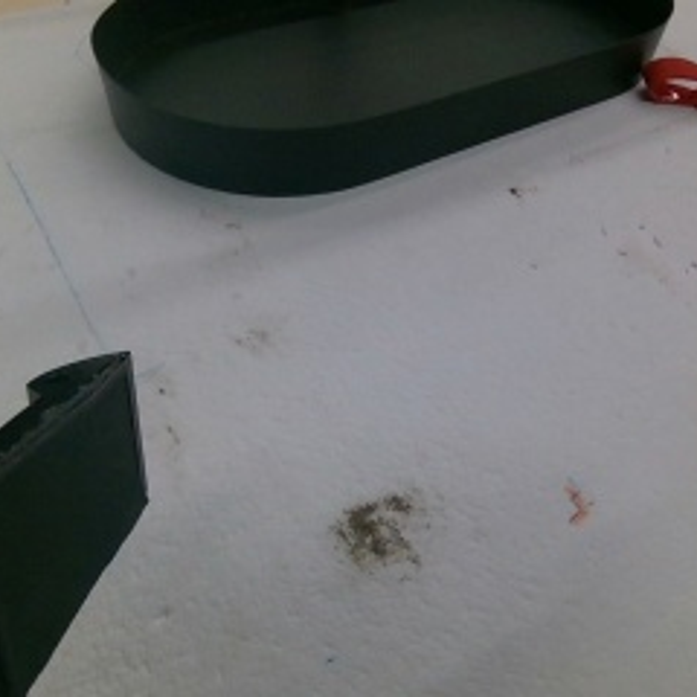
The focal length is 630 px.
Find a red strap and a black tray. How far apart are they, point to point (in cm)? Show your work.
Red strap: at (686, 82), depth ≈ 32.2 cm
Black tray: at (280, 97), depth ≈ 30.3 cm
Offset in the image plane ≈ 20.7 cm
Depth offset = 32.2 − 30.3 = 1.9 cm
Straight-line distance = √(offset in the image plane² + depth offset²) = √(20.7² + 1.9²) = 20.8 cm
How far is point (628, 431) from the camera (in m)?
0.196
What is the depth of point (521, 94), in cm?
28.0
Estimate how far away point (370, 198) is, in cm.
26.2
